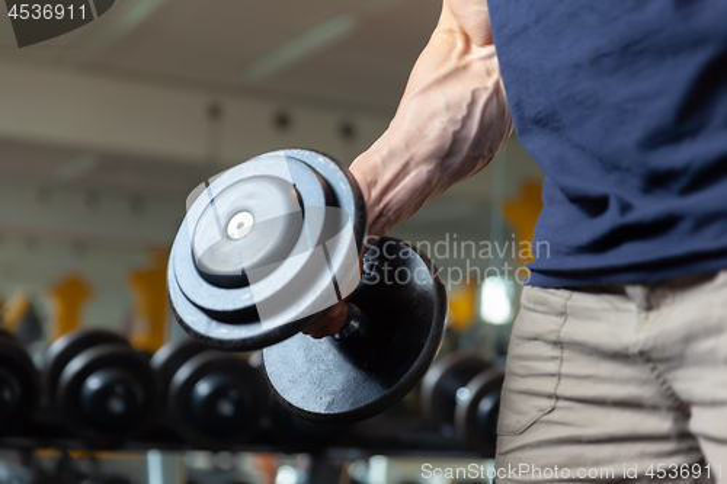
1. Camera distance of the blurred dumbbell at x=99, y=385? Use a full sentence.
The camera sees the blurred dumbbell at x=99, y=385 at a depth of 2.72 metres.
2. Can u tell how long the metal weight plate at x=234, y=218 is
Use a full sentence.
Measured along its longest side, the metal weight plate at x=234, y=218 is about 0.22 metres.
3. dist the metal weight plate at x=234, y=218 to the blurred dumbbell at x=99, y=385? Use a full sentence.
The vector from the metal weight plate at x=234, y=218 to the blurred dumbbell at x=99, y=385 has a length of 1.48 metres.
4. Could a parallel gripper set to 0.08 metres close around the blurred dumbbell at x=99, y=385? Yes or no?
no
